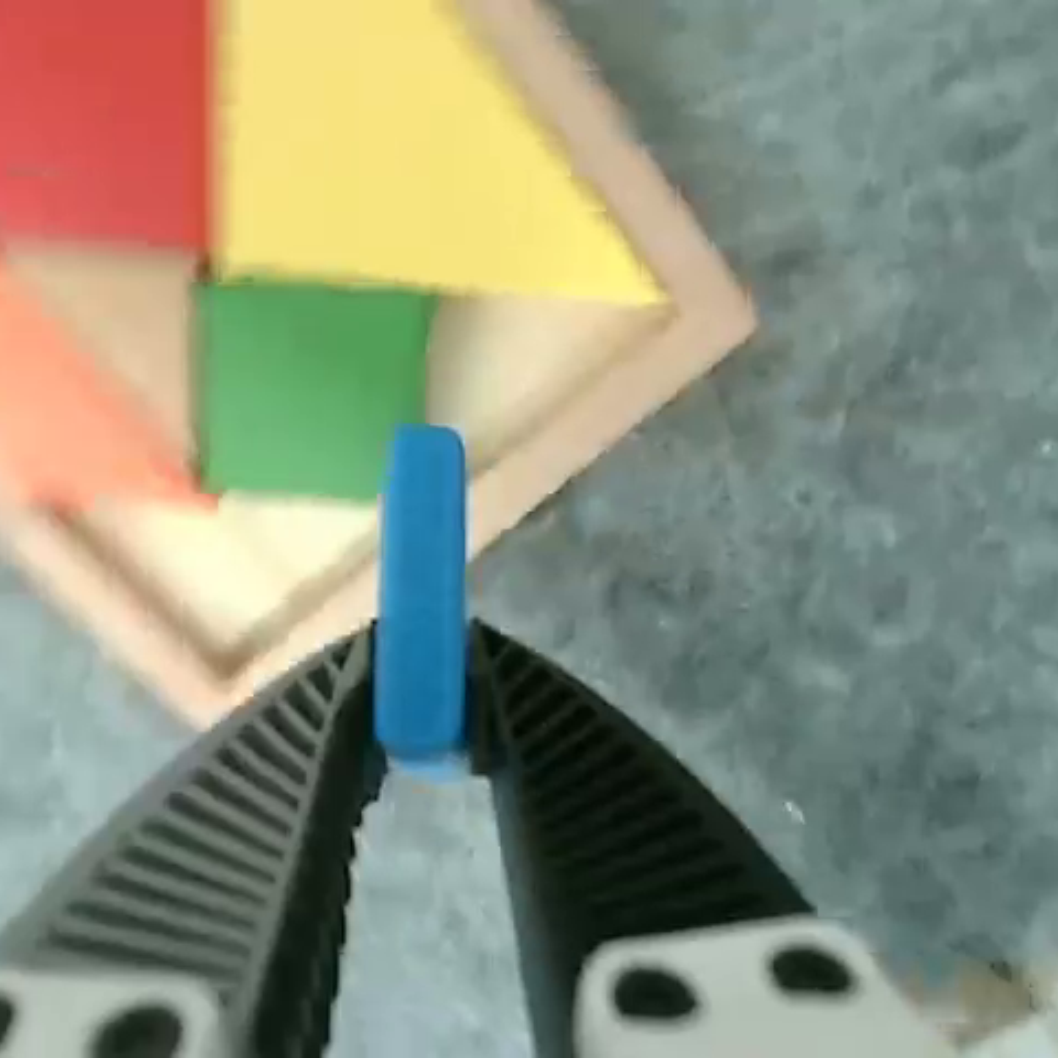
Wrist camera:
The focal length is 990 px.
### Compared with the spot now at the image centre, does the red triangle seen at (38, 133) slip out of the picture earlier or later when the camera turns right?
earlier

### If the camera swivels sideways, in which direction, right or left, is the green square lost before it is ever centred?
right

### If we keep only the pixel columns to the left of the green square's center, is the red triangle seen at (38, 133)'s center kept?
yes

